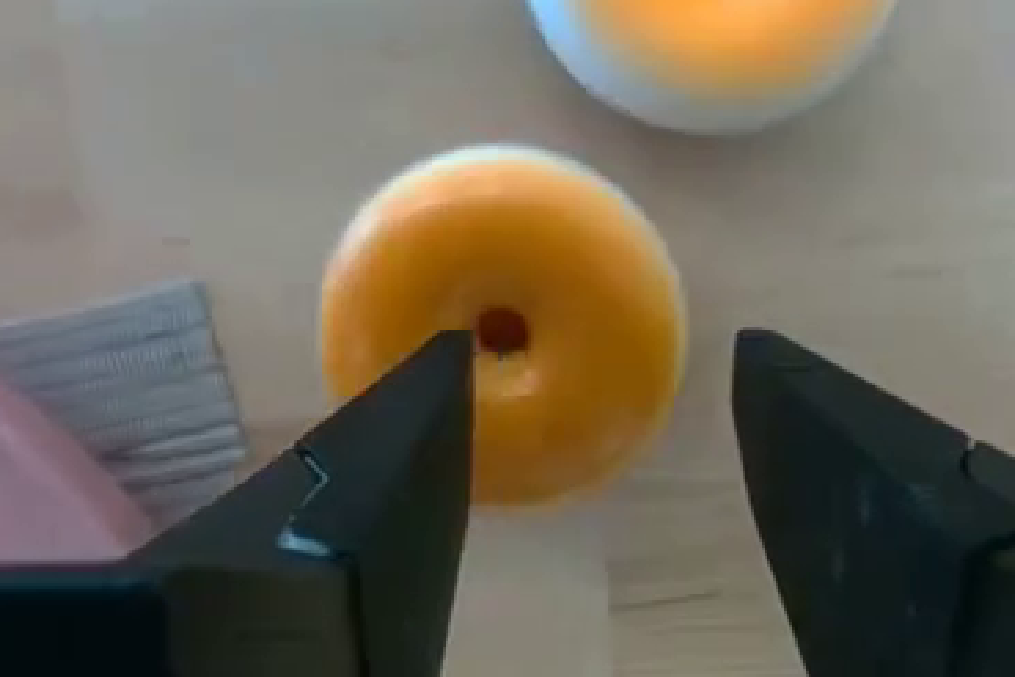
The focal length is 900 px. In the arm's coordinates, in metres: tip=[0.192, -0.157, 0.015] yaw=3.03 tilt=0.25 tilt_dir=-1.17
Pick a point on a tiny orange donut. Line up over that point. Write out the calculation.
Tiny orange donut: at (501, 320)
Where the gripper would land: (623, 367)
Offset right in the picture ≈ -0.016 m
Offset up in the picture ≈ 0.005 m
Picture right, in the arm's axes = (cos(yaw), sin(yaw)) = (cos(3.03), sin(3.03)) = (-0.994, 0.111)
Picture up, in the arm's axes = (-sin(yaw), cos(yaw)) = (-0.111, -0.994)
Move = offset right * picture right + offset up * picture up = -0.016 * (-0.994, 0.111) + 0.005 * (-0.111, -0.994) = (0.015, -0.007) m
Target = tip + move = (0.192, -0.157) + (0.015, -0.007) = (0.207, -0.164) m
Length of the move = sqrt(0.015^2 + (-0.007)^2) = 0.017 m
Lined up to begin with (within 0.02 m)? 0.017 < 0.02, so yes
